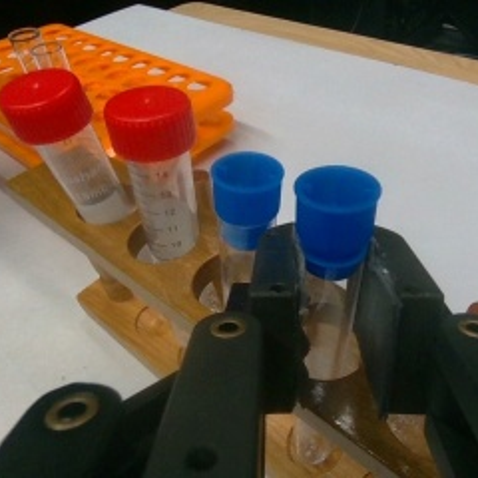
To get to the blue cap at (339, 192) in this view, which way must the red cap at (42, 100) slide, left or right?
=> right
To bring the blue cap at (339, 192) to the orange rack at (112, 68), should the robot move it toward the left or the right side of the image?
=> left
is a 5 centimetres opening between the fingers wide enough for the red cap at (42, 100)? (Y/N)
=> Y
Okay, so there's the red cap at (42, 100). Is the blue cap at (339, 192) closer to the camera than that, or farther?
=> closer
